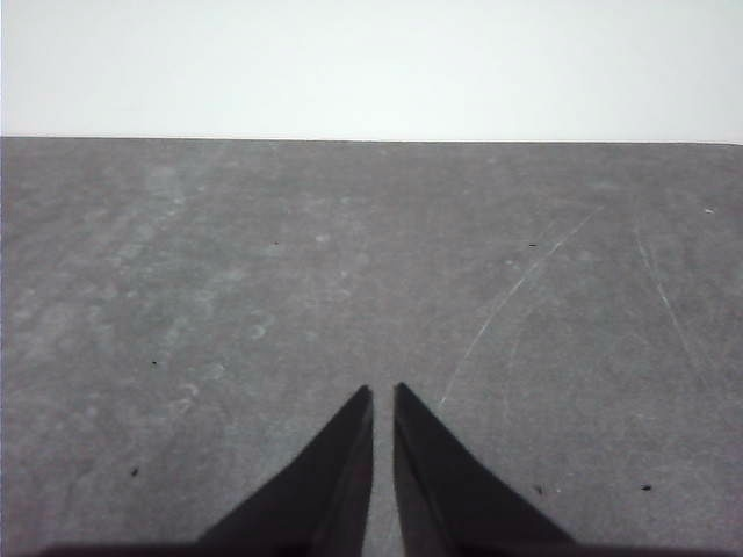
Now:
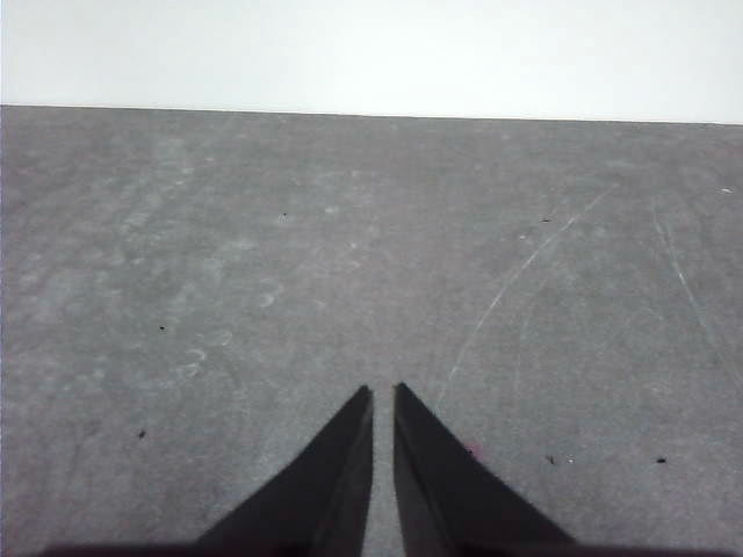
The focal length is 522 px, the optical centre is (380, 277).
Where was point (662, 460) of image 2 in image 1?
[647, 487]
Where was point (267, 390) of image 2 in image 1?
[259, 424]
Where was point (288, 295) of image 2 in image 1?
[279, 326]
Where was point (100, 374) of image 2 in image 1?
[93, 411]
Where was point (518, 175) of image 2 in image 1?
[505, 200]
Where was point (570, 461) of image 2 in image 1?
[558, 490]
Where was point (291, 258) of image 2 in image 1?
[283, 288]
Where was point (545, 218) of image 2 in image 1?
[531, 243]
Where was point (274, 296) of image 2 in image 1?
[265, 328]
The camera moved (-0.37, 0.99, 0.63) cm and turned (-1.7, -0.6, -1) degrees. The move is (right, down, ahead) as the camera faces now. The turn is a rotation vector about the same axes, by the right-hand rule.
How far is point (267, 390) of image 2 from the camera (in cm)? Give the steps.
Match in image 1: (259, 424)
Lens distortion: small
Corrected for the turn = (259, 424) rotated by (1.7, 0.6, 1) degrees = (263, 405)
Parallax in y = 405 - 390 = 15 px
Pixels from centre = 405 - 277 = 128 px
Depth = (focal length * move down - pixels from centre * move ahead) / parallax = (522 * 0.99 - 128 * 0.63) / 15 = (516.78 - 80.64) / 15 = 436.14 / 15 = 29.1 cm
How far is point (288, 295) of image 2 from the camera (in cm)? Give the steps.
Match in image 1: (279, 326)
Lens distortion: small
Corrected for the turn = (279, 326) rotated by (1.7, 0.6, 1) degrees = (284, 309)
Parallax in y = 309 - 295 = 14 px
Pixels from centre = 309 - 277 = 32 px
Depth = (focal length * move down - pixels from centre * move ahead) / parallax = (522 * 0.99 - 32 * 0.63) / 14 = (516.78 - 20.16) / 14 = 496.62 / 14 = 35.5 cm
